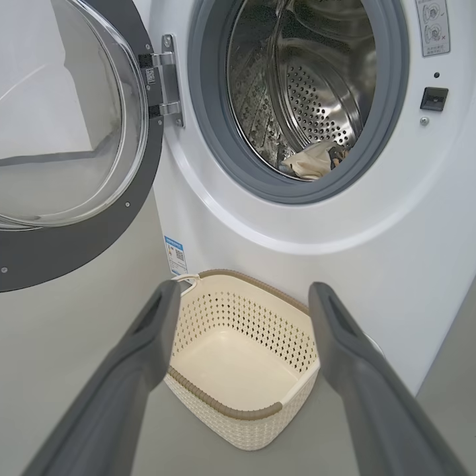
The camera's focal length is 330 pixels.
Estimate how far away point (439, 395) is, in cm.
50.6
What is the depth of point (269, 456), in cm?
44.4
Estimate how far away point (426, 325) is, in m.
0.400
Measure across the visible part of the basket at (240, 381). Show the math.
Physical size: about 25.7 cm
Edge pixels: (235, 445), (250, 277)
Size in pixels = sqrt((250 - 235)^2 + (445 - 277)^2) = 169 px
